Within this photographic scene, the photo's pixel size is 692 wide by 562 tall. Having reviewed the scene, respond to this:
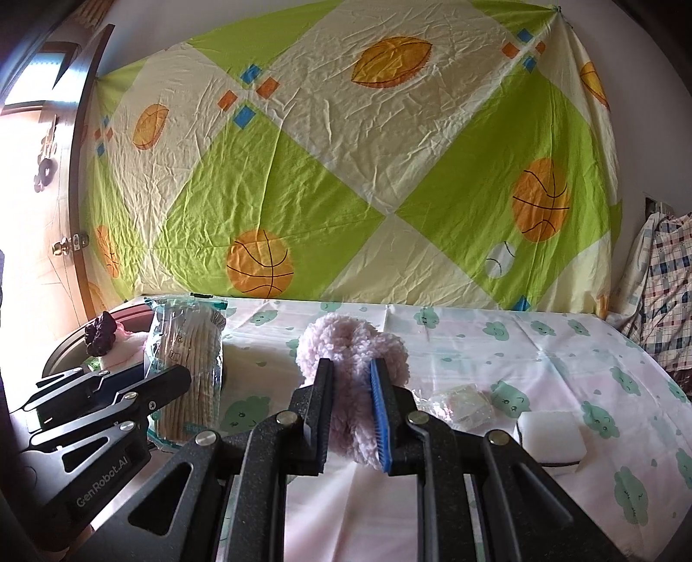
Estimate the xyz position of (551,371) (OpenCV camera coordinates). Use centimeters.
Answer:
(25.9, 9.4, 25.8)

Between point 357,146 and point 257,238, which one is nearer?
point 357,146

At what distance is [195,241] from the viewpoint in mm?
487

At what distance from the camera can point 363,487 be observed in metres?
0.156

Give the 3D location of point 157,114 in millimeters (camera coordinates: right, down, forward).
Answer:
(-455, -435, 388)

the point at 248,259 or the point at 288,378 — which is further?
the point at 248,259

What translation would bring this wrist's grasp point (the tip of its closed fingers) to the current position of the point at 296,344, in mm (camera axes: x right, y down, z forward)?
(-75, 29, 237)

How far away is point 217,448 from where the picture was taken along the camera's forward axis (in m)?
0.060

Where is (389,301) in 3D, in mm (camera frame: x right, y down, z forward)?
(77, 6, 501)

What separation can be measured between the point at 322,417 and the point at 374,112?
1.459 feet

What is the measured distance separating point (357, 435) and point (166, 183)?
2.032 feet

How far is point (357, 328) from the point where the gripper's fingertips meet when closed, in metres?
0.022

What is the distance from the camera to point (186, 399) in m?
0.137

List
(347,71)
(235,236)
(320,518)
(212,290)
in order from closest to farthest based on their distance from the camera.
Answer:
1. (320,518)
2. (347,71)
3. (235,236)
4. (212,290)

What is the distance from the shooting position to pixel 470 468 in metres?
0.061

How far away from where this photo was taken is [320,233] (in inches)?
17.73

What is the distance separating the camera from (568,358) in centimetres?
27.6

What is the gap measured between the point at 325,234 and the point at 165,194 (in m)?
0.387

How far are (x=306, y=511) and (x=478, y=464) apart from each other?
0.140 m

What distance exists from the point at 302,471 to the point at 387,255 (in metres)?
0.428

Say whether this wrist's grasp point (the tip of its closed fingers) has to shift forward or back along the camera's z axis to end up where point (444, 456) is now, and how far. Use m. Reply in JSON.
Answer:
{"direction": "back", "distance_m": 0.072}

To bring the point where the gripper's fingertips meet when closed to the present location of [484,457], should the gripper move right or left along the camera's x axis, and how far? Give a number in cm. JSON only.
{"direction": "right", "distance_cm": 3.8}

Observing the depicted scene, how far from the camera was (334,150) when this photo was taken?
39.0cm

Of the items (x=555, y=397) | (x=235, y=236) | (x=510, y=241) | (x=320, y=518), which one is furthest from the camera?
(x=235, y=236)

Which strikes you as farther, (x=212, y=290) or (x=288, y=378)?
(x=212, y=290)

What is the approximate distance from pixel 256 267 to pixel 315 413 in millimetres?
456

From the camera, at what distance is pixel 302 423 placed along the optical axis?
75mm
